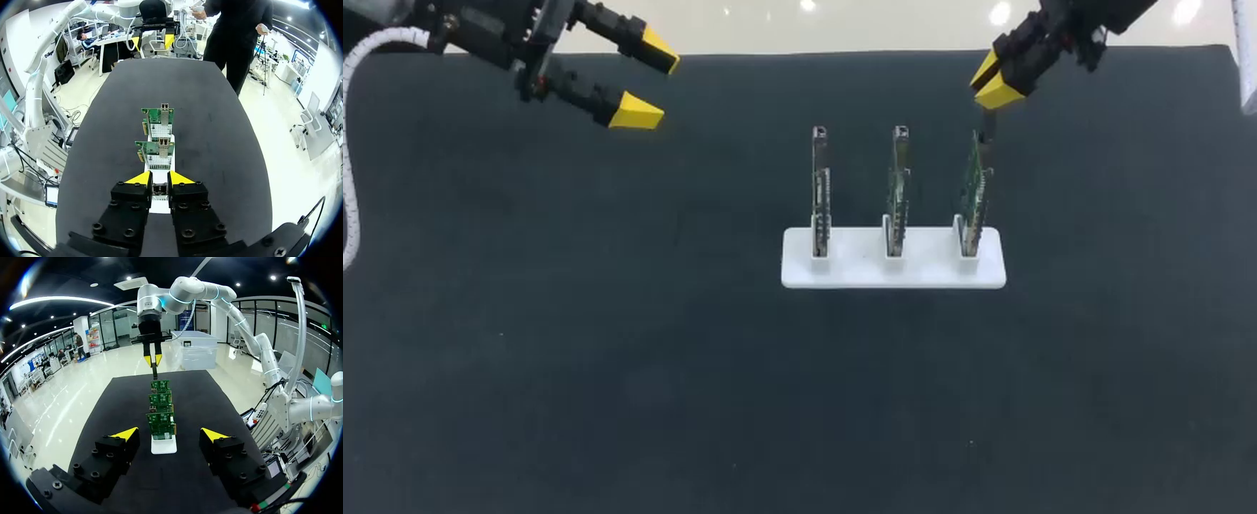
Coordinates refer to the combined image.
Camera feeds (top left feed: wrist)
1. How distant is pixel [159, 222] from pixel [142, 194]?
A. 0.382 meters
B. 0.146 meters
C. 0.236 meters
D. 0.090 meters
C
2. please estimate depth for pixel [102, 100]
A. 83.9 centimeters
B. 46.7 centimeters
B
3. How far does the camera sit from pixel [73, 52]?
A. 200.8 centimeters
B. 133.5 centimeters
A
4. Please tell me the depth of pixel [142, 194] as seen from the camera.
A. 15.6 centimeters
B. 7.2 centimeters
B
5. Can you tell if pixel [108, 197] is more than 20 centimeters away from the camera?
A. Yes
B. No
A
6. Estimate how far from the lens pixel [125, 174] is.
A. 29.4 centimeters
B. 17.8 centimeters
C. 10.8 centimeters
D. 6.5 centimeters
A
